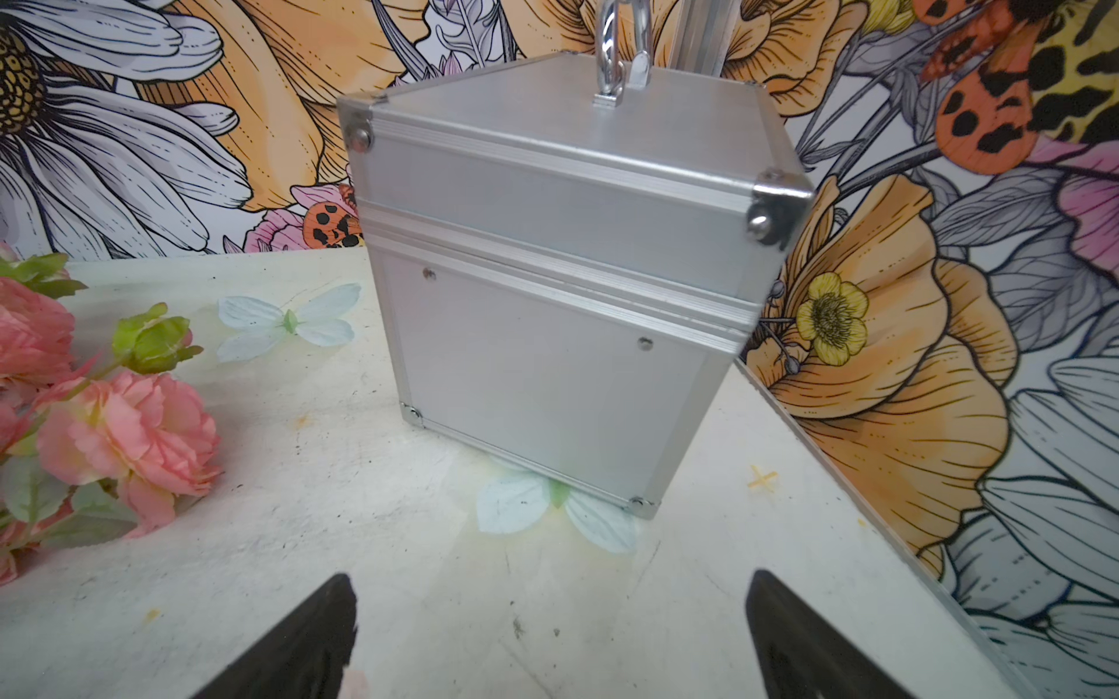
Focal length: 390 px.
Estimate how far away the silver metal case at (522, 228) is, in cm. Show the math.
True span ≈ 15.6 cm
Opposite edges: (350, 159), (755, 323)
Apparent span = √((755 - 350)² + (323 - 159)²) = 437 px
Depth = focal length · true span / apparent span = 390 · 15.6 / 437 = 13.9 cm
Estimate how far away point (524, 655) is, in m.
0.165
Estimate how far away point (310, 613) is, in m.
0.079
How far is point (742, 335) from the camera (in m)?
0.132
